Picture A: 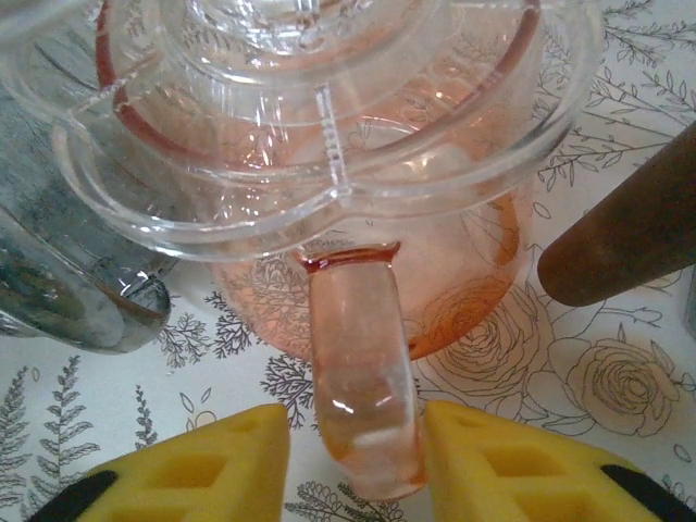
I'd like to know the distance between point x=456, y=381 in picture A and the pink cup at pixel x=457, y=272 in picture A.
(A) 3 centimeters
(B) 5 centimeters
(A)
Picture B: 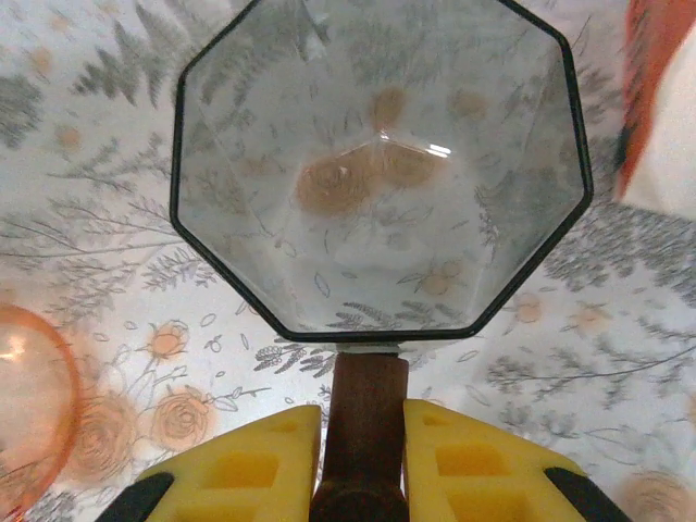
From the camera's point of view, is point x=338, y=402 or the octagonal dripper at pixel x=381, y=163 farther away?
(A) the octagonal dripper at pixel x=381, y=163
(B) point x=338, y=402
(A)
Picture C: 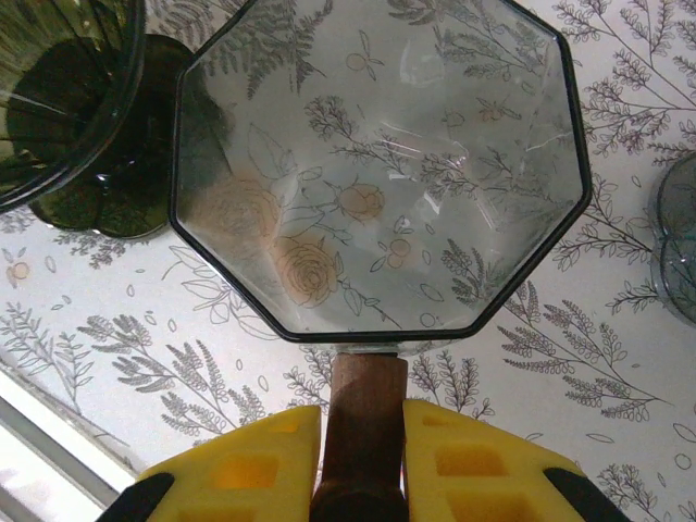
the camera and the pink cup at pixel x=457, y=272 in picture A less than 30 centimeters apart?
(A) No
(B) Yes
(B)
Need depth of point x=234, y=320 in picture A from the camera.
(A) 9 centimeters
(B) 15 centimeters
(B)
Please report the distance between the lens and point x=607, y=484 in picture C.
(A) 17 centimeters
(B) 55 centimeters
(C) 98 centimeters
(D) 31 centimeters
(A)
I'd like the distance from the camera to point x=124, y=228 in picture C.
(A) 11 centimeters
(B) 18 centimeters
(B)
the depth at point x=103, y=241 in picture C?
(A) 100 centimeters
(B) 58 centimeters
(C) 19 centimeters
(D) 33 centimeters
(C)
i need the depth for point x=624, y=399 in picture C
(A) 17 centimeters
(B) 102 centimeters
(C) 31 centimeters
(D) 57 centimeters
(A)
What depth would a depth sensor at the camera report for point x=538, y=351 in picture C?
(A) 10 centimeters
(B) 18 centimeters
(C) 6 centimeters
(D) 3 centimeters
(B)
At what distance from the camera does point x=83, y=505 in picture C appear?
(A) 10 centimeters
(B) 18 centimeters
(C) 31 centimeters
(B)
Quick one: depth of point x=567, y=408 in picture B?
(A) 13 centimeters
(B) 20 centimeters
(B)
